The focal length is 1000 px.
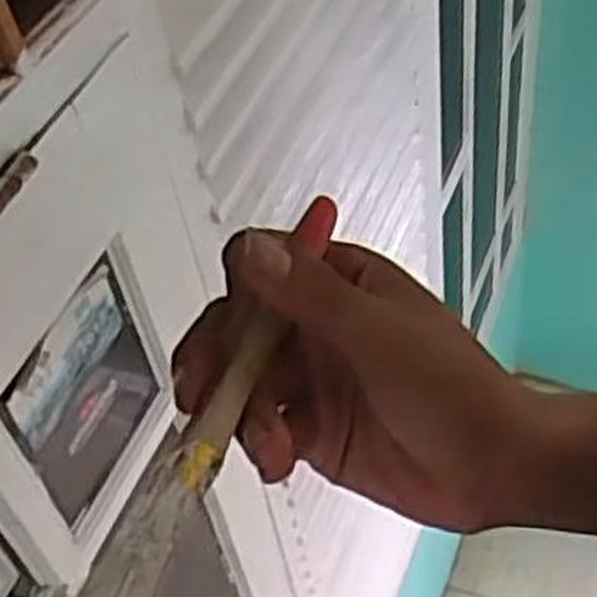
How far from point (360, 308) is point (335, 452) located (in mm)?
64

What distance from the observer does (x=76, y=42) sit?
1.711 ft

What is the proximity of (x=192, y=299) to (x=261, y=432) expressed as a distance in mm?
451

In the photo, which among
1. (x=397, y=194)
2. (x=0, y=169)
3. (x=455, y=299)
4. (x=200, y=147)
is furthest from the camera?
(x=455, y=299)

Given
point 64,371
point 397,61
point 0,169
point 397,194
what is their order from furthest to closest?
point 397,194
point 397,61
point 64,371
point 0,169

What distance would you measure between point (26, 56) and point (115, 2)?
0.077 metres

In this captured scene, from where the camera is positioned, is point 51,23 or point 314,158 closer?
point 51,23

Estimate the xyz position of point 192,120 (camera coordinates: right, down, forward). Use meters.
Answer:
(-0.068, -0.116, 0.651)

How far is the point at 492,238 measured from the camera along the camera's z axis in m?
1.831

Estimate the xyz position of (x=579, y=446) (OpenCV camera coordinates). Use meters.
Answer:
(0.104, 0.055, 0.366)

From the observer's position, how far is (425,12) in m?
1.033

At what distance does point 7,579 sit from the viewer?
617 millimetres

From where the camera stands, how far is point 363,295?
1.045ft

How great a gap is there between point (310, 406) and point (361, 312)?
4.6cm

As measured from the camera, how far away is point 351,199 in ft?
3.296

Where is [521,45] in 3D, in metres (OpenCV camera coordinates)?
(0.368, -0.419, 1.592)

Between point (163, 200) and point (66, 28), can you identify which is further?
point (163, 200)

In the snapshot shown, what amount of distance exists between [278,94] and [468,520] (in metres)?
0.492

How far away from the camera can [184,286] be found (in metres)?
0.726

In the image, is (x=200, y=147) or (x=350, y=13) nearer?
(x=200, y=147)

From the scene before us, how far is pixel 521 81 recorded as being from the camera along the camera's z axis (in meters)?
1.703

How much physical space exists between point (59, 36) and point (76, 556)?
34.1 cm

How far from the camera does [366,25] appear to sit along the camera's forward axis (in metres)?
0.905
